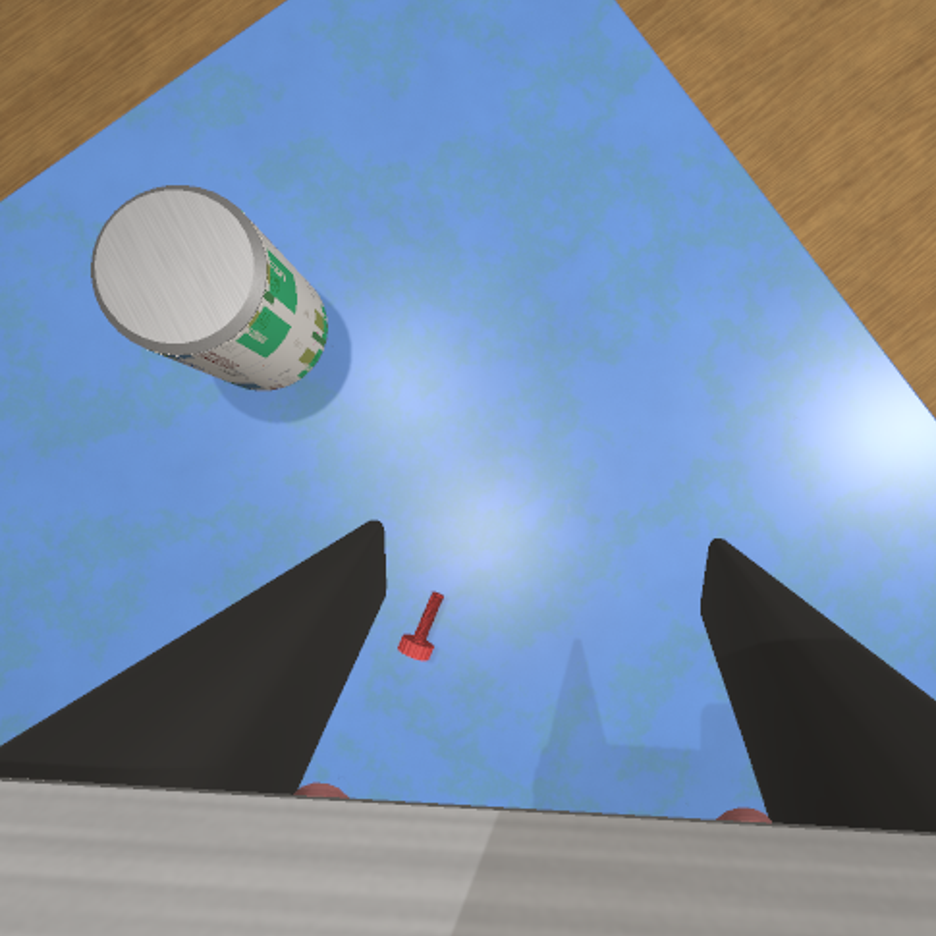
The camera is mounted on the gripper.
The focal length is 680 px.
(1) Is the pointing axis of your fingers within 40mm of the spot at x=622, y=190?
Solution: no
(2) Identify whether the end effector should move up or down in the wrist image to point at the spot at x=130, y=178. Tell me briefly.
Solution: It's up.
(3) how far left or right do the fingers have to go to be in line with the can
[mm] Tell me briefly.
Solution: Around 148mm to the left.
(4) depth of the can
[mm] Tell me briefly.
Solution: About 290mm from the camera.
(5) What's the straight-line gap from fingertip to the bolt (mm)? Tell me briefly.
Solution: Approximately 268mm.
